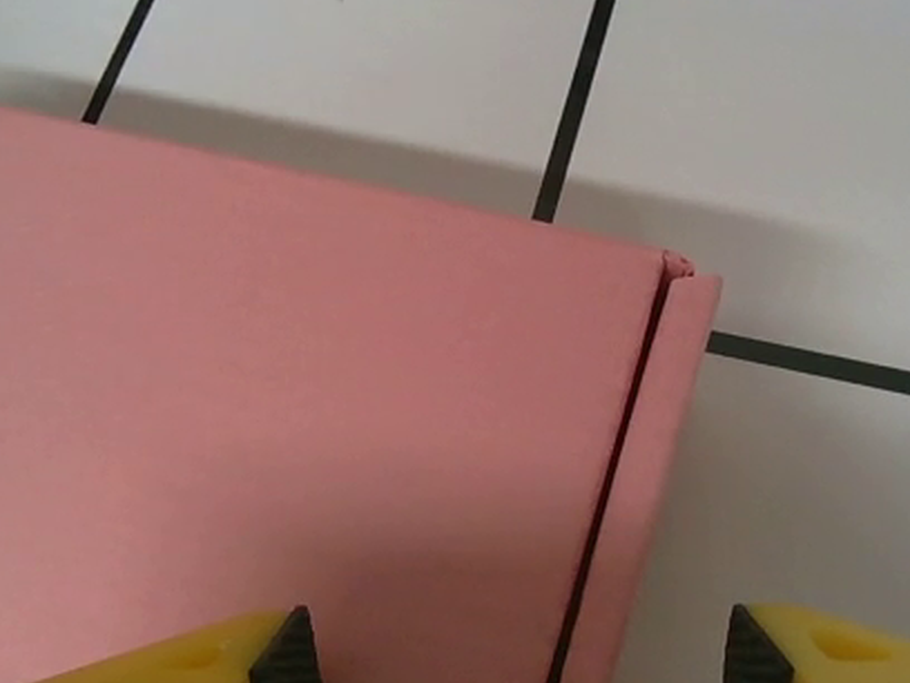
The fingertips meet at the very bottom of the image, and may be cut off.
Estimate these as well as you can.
Query: Gripper-to-pink paper box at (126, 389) alignment offset, please.
Result: 5.1 cm to the left, 1.4 cm up
